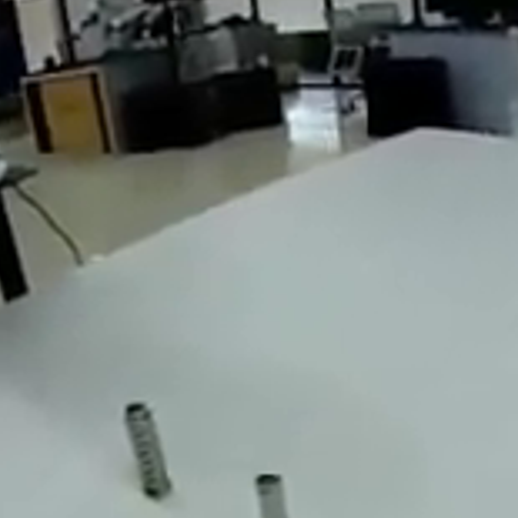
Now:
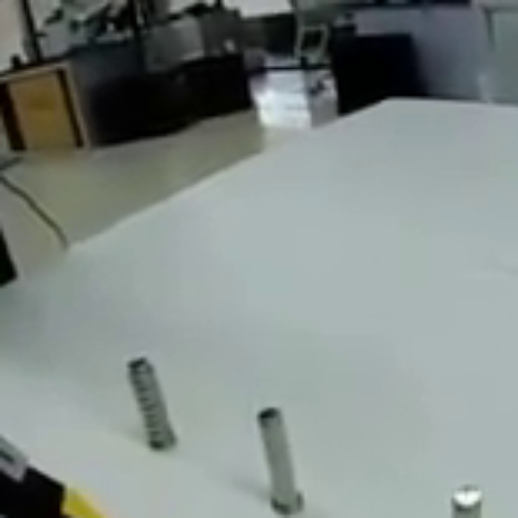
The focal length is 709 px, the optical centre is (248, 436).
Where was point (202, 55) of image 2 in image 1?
[235, 67]
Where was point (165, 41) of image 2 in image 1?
[199, 51]
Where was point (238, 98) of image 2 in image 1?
[269, 113]
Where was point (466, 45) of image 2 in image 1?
[500, 74]
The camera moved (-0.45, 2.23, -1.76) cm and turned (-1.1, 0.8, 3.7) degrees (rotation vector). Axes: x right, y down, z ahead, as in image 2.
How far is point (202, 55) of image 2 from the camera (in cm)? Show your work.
Same point in image 1: (235, 67)
Lens distortion: too large to triangulate
Estimated depth: about 486.4 cm
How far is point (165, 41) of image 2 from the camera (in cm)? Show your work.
Same point in image 1: (199, 51)
Lens distortion: too large to triangulate
Estimated depth: about 470.1 cm
